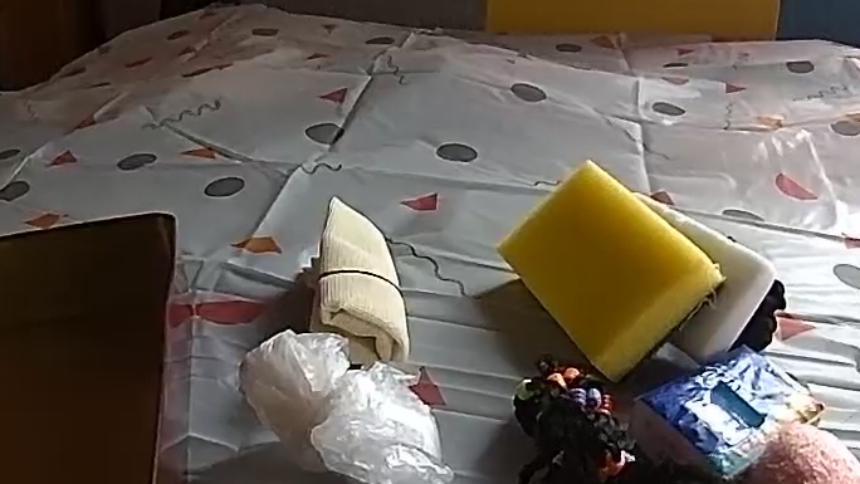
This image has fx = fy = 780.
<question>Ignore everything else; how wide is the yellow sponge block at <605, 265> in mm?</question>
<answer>~67 mm</answer>
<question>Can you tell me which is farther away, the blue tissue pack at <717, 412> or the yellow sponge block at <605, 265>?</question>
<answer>The yellow sponge block</answer>
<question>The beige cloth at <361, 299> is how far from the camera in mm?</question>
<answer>~334 mm</answer>
